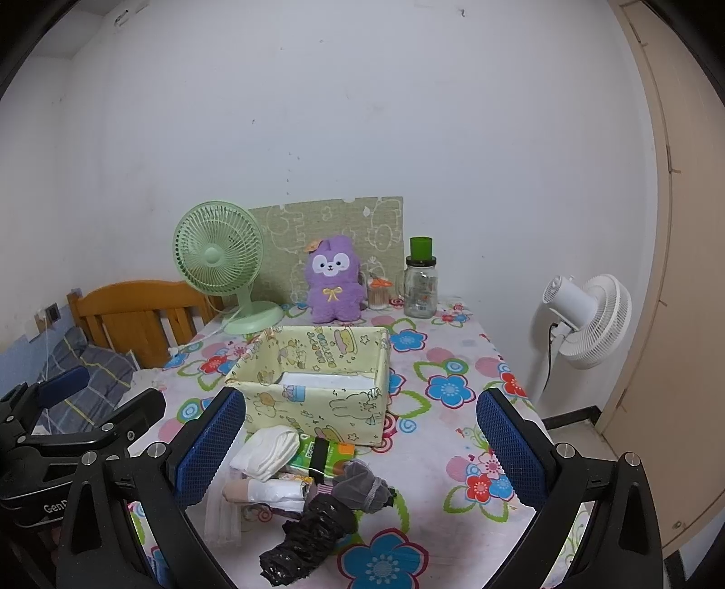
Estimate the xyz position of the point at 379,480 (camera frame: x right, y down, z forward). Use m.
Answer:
(0.020, 0.173, 0.247)

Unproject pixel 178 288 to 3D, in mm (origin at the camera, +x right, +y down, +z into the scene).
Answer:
(-585, -71, 762)

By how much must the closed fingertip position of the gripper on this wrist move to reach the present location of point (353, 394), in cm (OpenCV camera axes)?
(-0.9, 5.4, 16.3)

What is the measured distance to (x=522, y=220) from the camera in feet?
2.244

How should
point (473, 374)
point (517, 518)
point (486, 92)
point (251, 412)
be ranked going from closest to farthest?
point (517, 518) → point (251, 412) → point (473, 374) → point (486, 92)

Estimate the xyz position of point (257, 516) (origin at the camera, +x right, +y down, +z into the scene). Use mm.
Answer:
(-116, 232, 234)

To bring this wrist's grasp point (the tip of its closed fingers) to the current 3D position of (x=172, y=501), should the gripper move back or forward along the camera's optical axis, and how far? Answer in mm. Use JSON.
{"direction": "back", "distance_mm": 84}

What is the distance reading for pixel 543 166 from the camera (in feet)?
2.006

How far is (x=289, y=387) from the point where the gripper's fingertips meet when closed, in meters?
0.196

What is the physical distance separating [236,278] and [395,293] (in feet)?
1.419

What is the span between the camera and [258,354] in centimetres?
40.0

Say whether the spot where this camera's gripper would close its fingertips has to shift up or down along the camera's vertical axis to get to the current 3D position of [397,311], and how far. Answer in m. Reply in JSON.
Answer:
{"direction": "up", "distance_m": 0.035}

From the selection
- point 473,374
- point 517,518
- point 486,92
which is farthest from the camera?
point 486,92

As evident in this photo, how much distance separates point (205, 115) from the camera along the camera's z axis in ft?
1.896

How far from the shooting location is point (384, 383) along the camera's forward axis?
13.34 inches

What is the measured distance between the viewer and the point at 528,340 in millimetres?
835

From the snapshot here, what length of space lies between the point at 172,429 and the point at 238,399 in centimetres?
38.9

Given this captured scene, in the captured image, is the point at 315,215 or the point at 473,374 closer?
the point at 473,374

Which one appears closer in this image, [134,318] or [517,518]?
[517,518]

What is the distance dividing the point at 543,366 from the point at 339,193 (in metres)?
0.929

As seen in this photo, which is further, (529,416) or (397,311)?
(397,311)

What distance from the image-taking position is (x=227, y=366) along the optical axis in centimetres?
52.1

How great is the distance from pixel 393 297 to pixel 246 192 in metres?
0.512

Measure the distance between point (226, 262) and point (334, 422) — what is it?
1.350 ft

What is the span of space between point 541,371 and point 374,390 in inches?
35.90

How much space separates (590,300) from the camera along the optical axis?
22.70 inches

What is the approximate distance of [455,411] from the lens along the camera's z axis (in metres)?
0.375
